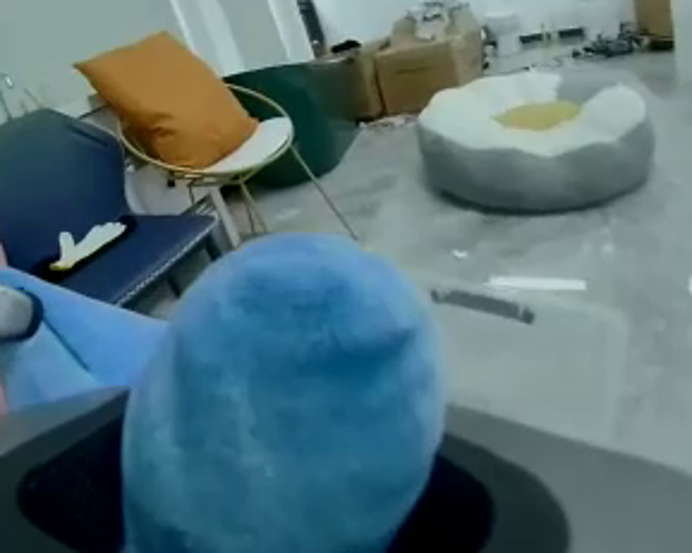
Could you work out the distance between the spot at pixel (369,65) and the spot at pixel (362,17)? (in feet)
5.6 ft

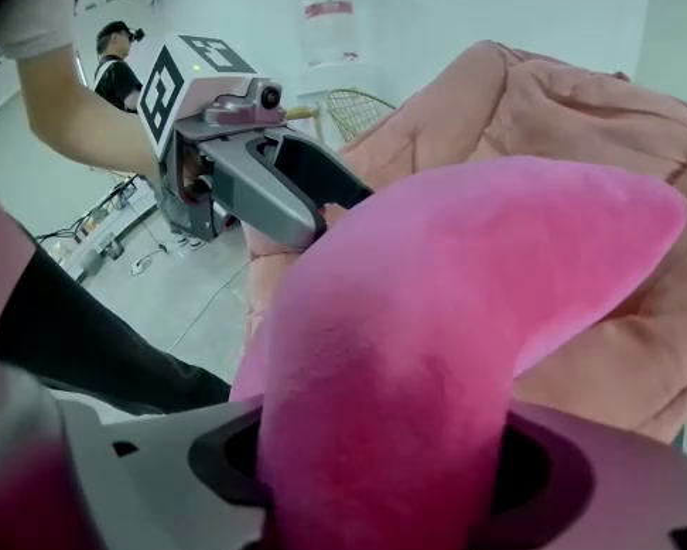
Could you work out the distance between the spot at pixel (330,135) and the spot at pixel (267,214)? (in feet)
2.9 ft

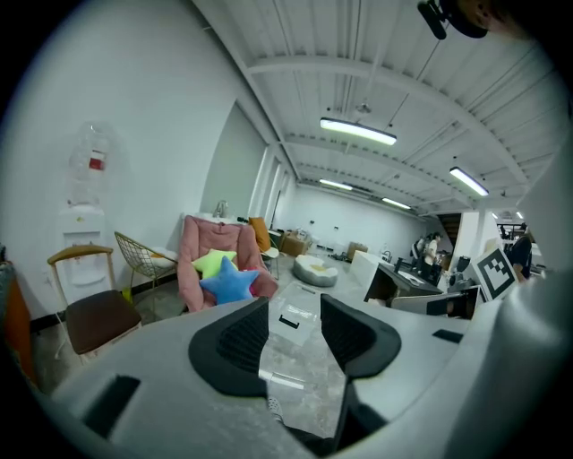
Could you work out the distance between the spot at pixel (283,127) and the spot at pixel (172,229)? (in feet)
9.2 ft

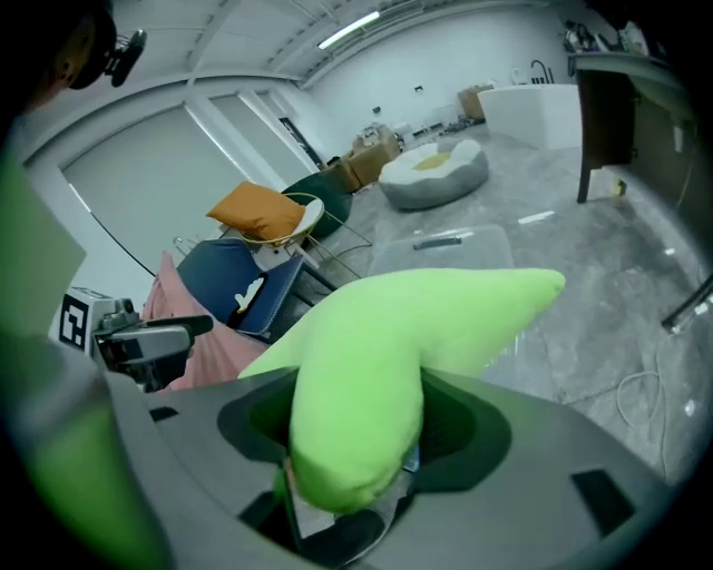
Could you work out the distance between the spot at pixel (369,164) and the spot at pixel (227,335)? (in feet)
8.2 ft

